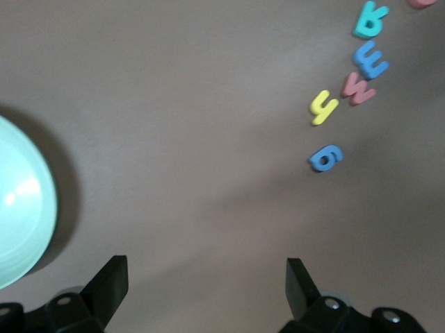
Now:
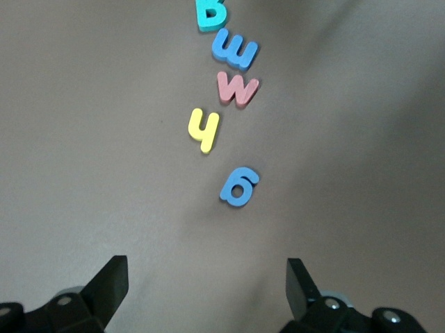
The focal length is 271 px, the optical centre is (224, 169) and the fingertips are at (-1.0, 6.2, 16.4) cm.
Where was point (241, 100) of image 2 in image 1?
[357, 100]
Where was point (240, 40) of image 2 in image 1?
[378, 56]
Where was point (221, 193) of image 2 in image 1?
[311, 157]
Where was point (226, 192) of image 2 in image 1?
[315, 158]
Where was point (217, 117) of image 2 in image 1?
[336, 103]
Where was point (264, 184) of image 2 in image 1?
[345, 163]
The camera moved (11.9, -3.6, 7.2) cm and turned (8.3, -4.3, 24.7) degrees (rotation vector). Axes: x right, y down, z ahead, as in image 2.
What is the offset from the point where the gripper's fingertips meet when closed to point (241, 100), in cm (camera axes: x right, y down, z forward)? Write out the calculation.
In image 1: (357, 100)
Lens distortion: small
With the camera's turn undone = (357, 100) rotated by (-8.3, 4.3, -24.7) degrees = (343, 85)
Parallax in x = 343 - 241 = 102 px
Pixels from centre = 343 - 224 = 119 px
Depth = (focal length * move right - pixels from centre * move ahead) / parallax = (271 * 11.9 - 119 * 7.2) / 102 = (3224.9 - 856.8) / 102 = 2368.1 / 102 = 23.2 cm
Right of the camera = (x - centre x) * depth / focal length = (241 - 224) * 23.2 / 271 = 1.5 cm
Down from the camera = (y - centre y) * depth / focal length = (100 - 169) * 23.2 / 271 = -5.9 cm
From the fingertips = (right, down, depth) - fingertips = (1.5, -5.9, 23.2) - (-1.0, 6.2, 16.4) = (2.5, -12.1, 6.8) cm
Would the fingertips close on that exact spot? no
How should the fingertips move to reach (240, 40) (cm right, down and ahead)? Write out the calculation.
In image 1: (378, 56)
Lens distortion: small
With the camera's turn undone = (378, 56) rotated by (-8.3, 4.3, -24.7) degrees = (342, 40)
Parallax in x = 342 - 240 = 102 px
Pixels from centre = 342 - 224 = 118 px
Depth = (focal length * move right - pixels from centre * move ahead) / parallax = (271 * 11.9 - 118 * 7.2) / 102 = (3224.9 - 849.6) / 102 = 2375.3 / 102 = 23.3 cm
Right of the camera ≈ 1.4 cm
Down from the camera ≈ -11.2 cm
From the fingertips = (right, down, depth) - fingertips = (1.4, -11.2, 23.3) - (-1.0, 6.2, 16.4) = (2.4, -17.4, 6.9) cm
Would the fingertips close on that exact spot? no
